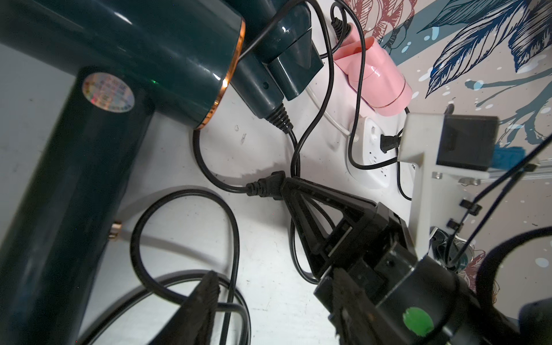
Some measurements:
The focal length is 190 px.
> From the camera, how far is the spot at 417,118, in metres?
0.13 m
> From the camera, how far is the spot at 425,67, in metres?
0.48 m
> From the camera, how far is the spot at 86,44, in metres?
0.08 m
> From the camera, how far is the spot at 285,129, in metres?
0.20 m
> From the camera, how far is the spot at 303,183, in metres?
0.17 m
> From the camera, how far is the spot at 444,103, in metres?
0.55 m
